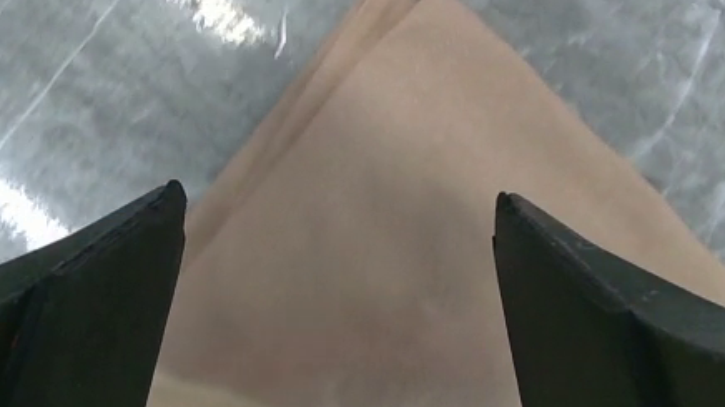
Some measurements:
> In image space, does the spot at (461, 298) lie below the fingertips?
yes
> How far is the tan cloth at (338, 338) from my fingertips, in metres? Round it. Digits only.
0.08
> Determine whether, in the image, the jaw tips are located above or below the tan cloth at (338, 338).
above
